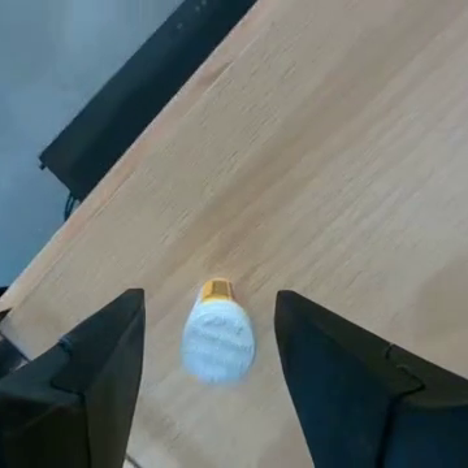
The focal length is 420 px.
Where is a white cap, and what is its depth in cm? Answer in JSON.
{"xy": [215, 339], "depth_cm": 10.0}
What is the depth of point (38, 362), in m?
0.067
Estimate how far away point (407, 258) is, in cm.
16.3
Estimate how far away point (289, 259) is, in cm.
16.8
